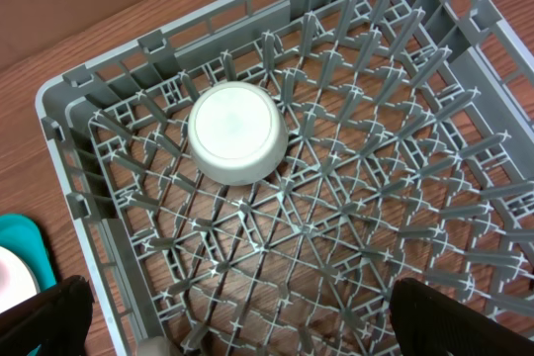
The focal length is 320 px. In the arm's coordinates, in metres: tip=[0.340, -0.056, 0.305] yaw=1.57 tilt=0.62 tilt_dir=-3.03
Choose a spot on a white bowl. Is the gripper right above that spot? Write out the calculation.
White bowl: at (237, 132)
Where the gripper would land: (261, 252)
Offset right in the image ≈ -0.022 m
Offset up in the image ≈ 0.124 m
Image right, in the arm's axes = (cos(yaw), sin(yaw)) = (cos(1.57), sin(1.57)) = (0.001, 1.000)
Image up, in the arm's axes = (-sin(yaw), cos(yaw)) = (-1.000, 0.001)
Move = offset right · image right + offset up · image up = -0.022 · (0.001, 1.000) + 0.124 · (-1.000, 0.001) = (-0.124, -0.022) m
New position = tip + move = (0.340, -0.056) + (-0.124, -0.022) = (0.216, -0.078) m
Length of the move = √((-0.124)² + (-0.022)²) = 0.126 m
Lined up (within 0.02 m)? 0.126 ≥ 0.02, so no
